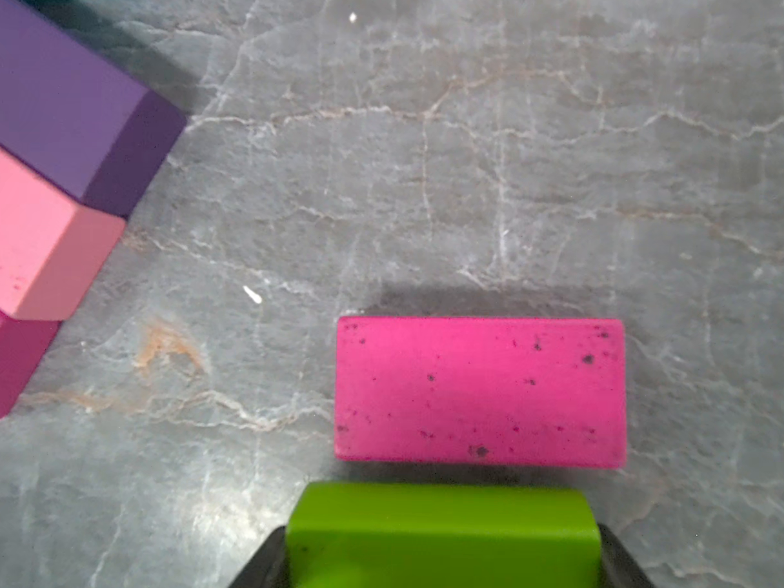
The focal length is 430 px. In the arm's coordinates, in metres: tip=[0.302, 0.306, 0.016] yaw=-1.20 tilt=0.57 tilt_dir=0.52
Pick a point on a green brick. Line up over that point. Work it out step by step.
Green brick: at (441, 572)
Where the gripper would land: (442, 547)
Offset right in the image ~ 0.000 m
Offset up in the image ~ 0.001 m
Image right, in the arm's axes = (cos(yaw), sin(yaw)) = (cos(-1.20), sin(-1.20)) = (0.362, -0.932)
Image up, in the arm's axes = (-sin(yaw), cos(yaw)) = (0.932, 0.362)
Move = offset right * image right + offset up * image up = 0.000 * (0.362, -0.932) + 0.001 * (0.932, 0.362) = (0.001, 0.000) m
Goal = tip + move = (0.302, 0.306) + (0.001, 0.000) = (0.303, 0.306) m
Length of the move = sqrt(0.001**2 + 0.000**2) = 0.001 m
Lined up already (within 0.02 m)? 0.001 < 0.02, so yes
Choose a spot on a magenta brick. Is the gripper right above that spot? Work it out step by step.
Magenta brick: at (481, 393)
Where the gripper would land: (442, 547)
Offset right in the image ~ 0.008 m
Offset up in the image ~ 0.032 m
Image right, in the arm's axes = (cos(yaw), sin(yaw)) = (cos(-1.20), sin(-1.20)) = (0.362, -0.932)
Image up, in the arm's axes = (-sin(yaw), cos(yaw)) = (0.932, 0.362)
Move = offset right * image right + offset up * image up = 0.008 * (0.362, -0.932) + 0.032 * (0.932, 0.362) = (0.033, 0.004) m
Goal = tip + move = (0.302, 0.306) + (0.033, 0.004) = (0.335, 0.310) m
Length of the move = sqrt(0.033**2 + 0.004**2) = 0.033 m
Lined up (within 0.02 m)? 0.033 >= 0.02, so no
